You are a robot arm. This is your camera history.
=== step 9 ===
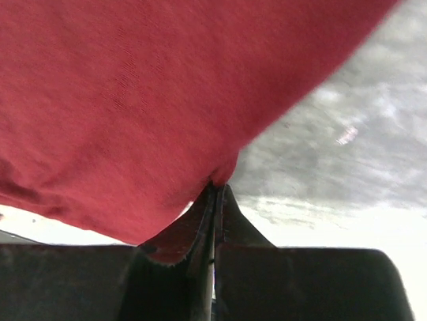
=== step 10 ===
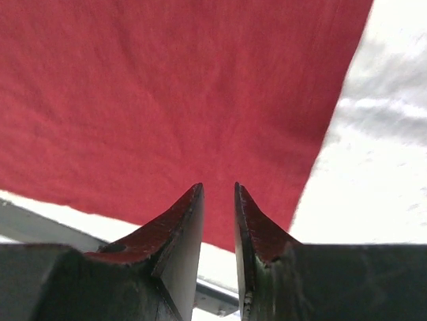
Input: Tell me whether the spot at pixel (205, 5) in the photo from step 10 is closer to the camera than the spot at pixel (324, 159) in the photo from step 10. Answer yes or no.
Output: yes
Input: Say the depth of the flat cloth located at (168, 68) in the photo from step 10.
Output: 6.7 inches
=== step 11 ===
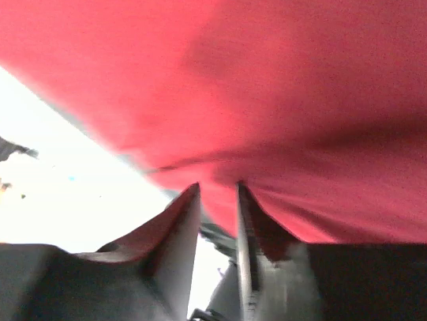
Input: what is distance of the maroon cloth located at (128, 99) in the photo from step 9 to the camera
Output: 4.6 inches
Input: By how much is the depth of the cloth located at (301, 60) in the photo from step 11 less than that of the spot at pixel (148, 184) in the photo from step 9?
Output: 3.4 inches
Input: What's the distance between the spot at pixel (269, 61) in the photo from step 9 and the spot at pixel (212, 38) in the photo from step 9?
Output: 0.7 inches
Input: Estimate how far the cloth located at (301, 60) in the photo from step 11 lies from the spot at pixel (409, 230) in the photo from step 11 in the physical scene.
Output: 3.2 inches
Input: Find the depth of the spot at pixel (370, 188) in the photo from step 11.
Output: 4.0 inches
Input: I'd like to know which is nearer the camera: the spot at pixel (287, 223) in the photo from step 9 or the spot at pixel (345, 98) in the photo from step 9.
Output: the spot at pixel (345, 98) in the photo from step 9
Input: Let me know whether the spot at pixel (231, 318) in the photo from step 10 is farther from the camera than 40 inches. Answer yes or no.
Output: no
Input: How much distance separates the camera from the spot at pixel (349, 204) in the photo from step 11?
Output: 4.7 inches
